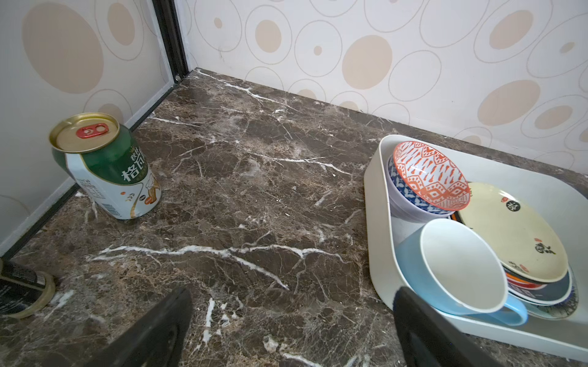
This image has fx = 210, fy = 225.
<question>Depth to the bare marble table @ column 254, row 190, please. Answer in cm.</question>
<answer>33.1 cm</answer>
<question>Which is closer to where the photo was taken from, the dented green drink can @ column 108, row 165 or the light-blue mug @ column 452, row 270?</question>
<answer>The dented green drink can</answer>
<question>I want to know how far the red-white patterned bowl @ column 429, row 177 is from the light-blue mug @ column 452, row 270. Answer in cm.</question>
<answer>14.5 cm</answer>
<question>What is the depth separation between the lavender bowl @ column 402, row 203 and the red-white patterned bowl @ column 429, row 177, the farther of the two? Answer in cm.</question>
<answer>5.1 cm</answer>
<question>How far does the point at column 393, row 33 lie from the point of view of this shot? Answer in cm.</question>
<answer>41.6 cm</answer>
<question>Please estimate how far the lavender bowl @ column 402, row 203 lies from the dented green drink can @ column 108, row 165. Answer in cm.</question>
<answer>35.0 cm</answer>
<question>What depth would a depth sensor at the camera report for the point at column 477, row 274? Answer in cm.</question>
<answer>22.4 cm</answer>
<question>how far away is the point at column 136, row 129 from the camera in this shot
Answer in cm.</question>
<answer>36.0 cm</answer>
